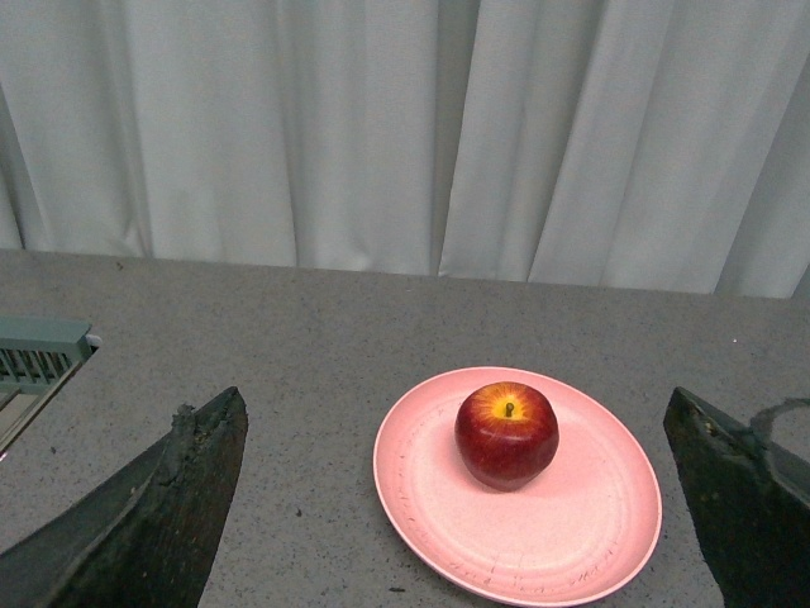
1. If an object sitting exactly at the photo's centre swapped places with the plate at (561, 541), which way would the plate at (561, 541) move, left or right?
left
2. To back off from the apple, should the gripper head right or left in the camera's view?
left
